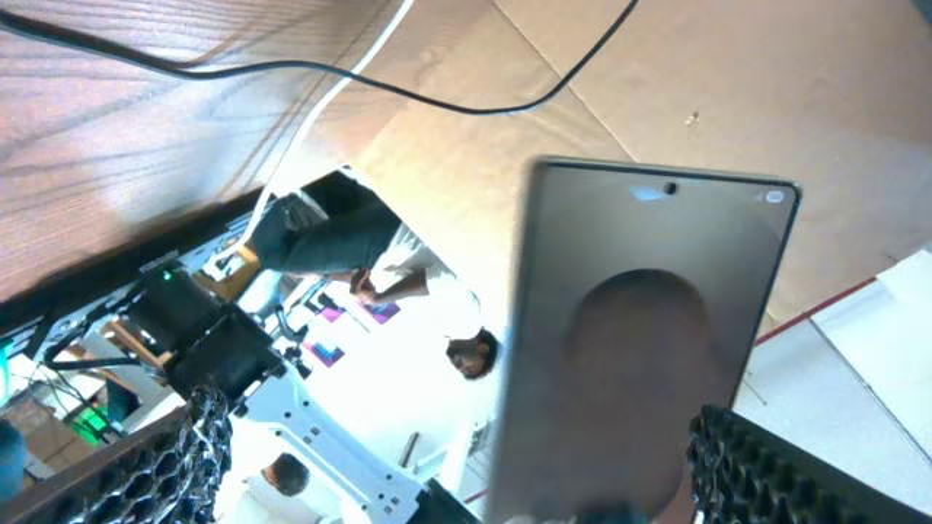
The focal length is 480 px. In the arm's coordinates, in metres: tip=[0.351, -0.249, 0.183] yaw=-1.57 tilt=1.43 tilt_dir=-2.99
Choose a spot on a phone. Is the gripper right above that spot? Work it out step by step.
Phone: pixel (656, 242)
Going straight down, the gripper lands: above the image
Offset right in the image ≈ 0.057 m
Offset up in the image ≈ -0.036 m
Image right, in the arm's axes = (cos(yaw), sin(yaw)) = (cos(-1.57), sin(-1.57)) = (0.001, -1.000)
Image up, in the arm's axes = (-sin(yaw), cos(yaw)) = (1.000, 0.001)
Move = offset right × image right + offset up × image up = 0.057 × (0.001, -1.000) + (-0.036) × (1.000, 0.001) = (-0.036, -0.057) m
New position = tip + move = (0.351, -0.249) + (-0.036, -0.057) = (0.315, -0.306) m
Length of the move = √((-0.036)² + (-0.057)²) = 0.067 m
Lined up (within 0.02 m)? 0.067 ≥ 0.02, so no
